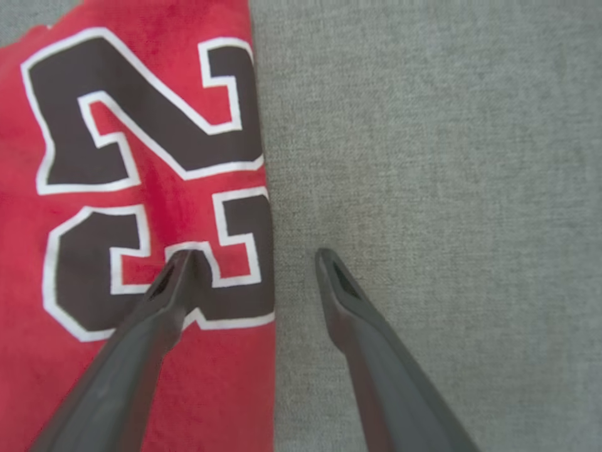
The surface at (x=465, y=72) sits 3.9 in from the camera.
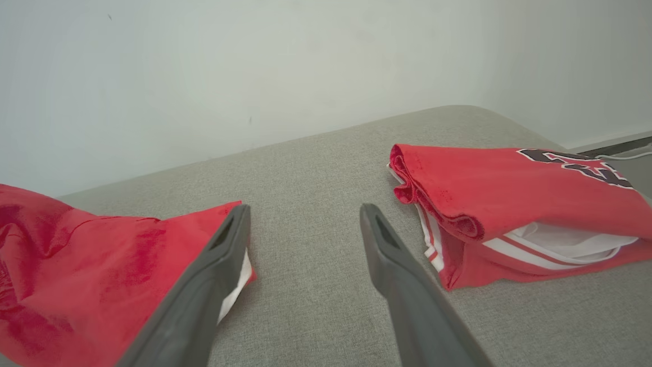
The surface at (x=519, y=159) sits 11.3 in from the camera.
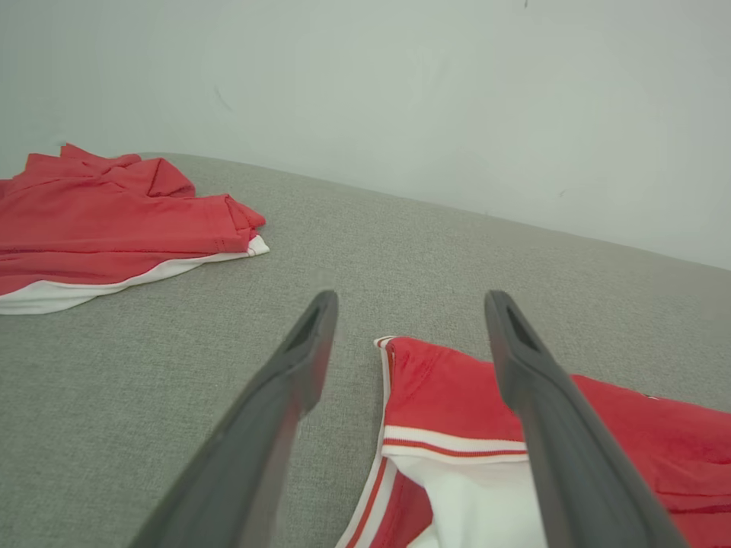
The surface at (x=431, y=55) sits 19.6 in from the camera.
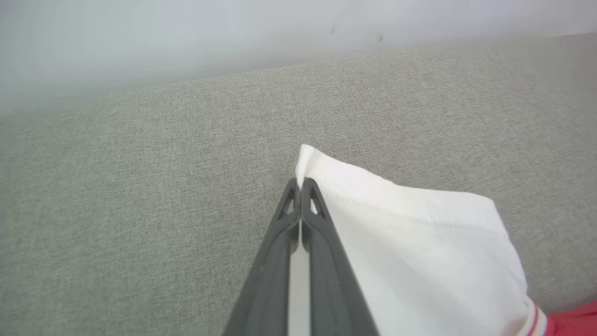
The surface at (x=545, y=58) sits 8.7 in from the camera.
